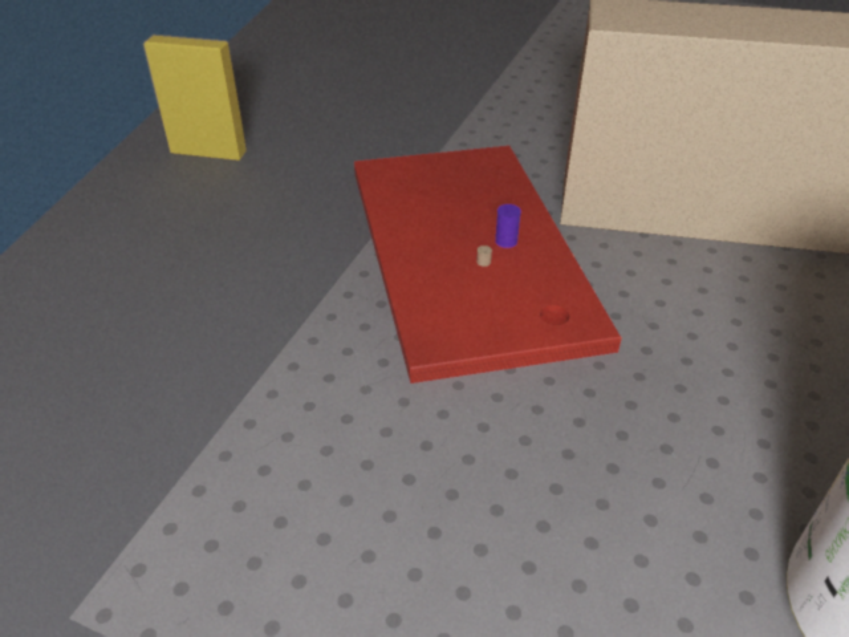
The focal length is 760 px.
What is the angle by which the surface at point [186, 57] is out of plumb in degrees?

0

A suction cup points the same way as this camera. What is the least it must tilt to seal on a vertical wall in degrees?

42

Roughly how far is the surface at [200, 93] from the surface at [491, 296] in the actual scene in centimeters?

19.6

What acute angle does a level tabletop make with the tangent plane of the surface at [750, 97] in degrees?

90

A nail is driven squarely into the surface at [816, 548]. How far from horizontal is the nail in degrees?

0

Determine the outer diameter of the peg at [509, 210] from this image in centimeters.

1.0

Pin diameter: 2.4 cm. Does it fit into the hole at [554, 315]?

No.

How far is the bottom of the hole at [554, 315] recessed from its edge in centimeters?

0.5

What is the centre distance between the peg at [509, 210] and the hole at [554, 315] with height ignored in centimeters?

5.4

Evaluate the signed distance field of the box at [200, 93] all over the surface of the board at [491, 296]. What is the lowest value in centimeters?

6.6

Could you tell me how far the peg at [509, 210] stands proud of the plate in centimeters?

1.7

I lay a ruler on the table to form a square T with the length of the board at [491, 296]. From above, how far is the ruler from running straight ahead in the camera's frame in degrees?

78

